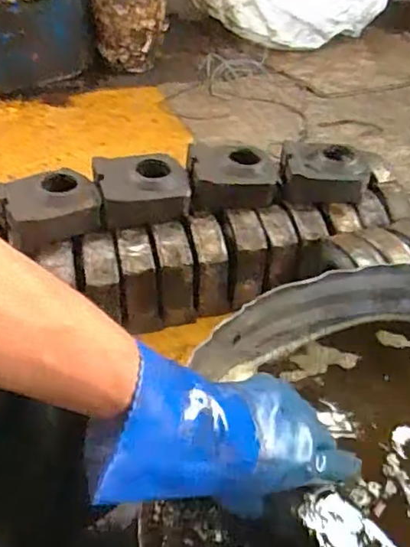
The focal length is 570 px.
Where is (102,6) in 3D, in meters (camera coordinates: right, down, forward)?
(-0.378, -0.994, 2.123)

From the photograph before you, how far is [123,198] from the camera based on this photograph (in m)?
1.148

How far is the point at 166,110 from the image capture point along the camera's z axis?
81.79 inches

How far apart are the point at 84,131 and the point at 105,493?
175.5 cm

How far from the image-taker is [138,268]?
1.098 meters

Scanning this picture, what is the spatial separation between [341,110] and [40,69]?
1.162m

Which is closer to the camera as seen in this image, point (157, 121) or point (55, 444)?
point (55, 444)

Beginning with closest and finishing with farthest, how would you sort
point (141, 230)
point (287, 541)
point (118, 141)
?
point (287, 541), point (141, 230), point (118, 141)

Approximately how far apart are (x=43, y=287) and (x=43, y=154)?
5.568 feet

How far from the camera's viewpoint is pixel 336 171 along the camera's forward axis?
1223 mm

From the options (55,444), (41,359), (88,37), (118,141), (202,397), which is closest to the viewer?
(41,359)

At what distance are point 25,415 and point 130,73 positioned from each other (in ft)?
6.701

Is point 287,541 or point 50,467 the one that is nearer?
point 287,541

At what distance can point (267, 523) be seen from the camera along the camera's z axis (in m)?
0.511

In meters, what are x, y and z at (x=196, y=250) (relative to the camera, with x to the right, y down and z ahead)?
(-0.015, -0.046, 1.123)

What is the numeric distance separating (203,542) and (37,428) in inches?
10.55

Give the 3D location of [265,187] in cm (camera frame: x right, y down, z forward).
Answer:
(13.2, -18.7, 121.8)

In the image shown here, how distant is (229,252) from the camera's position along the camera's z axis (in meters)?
1.137

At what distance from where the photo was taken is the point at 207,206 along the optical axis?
120.3 centimetres

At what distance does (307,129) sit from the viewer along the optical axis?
79.63 inches

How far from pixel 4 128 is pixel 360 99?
4.372 feet

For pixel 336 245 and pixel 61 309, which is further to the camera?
pixel 336 245

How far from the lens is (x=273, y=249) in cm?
114.7
